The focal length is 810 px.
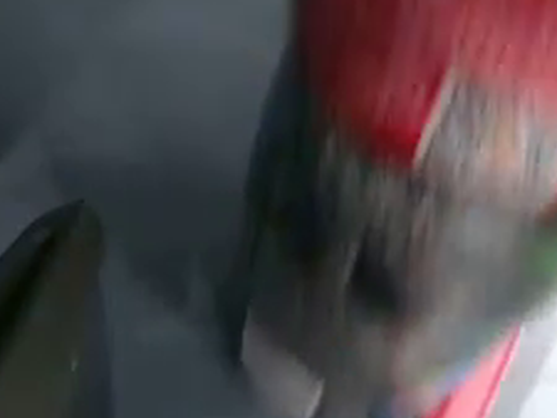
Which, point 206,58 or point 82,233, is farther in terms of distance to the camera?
point 206,58

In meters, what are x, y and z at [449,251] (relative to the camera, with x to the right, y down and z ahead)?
(0.026, 0.007, 0.119)

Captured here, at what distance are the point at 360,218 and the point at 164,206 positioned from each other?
0.136 m

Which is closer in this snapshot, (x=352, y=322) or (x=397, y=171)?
(x=397, y=171)

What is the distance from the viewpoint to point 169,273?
241 mm

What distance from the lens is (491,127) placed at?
102 mm

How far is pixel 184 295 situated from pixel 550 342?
1.090m

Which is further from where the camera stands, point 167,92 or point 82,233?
point 167,92

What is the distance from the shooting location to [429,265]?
12.2cm

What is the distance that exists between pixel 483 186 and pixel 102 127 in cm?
17.7

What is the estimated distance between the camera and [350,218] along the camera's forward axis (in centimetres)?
12.5

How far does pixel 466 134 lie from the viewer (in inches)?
4.06

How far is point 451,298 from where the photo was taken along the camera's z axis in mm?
127

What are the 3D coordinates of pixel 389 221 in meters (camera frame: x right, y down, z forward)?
(0.017, 0.002, 0.120)

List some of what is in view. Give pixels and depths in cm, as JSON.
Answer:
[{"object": "can", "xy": [511, 80], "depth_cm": 9.6}]

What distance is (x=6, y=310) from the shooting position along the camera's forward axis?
0.101m

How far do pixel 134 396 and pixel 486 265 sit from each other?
0.133 m

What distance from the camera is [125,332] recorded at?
0.232 m
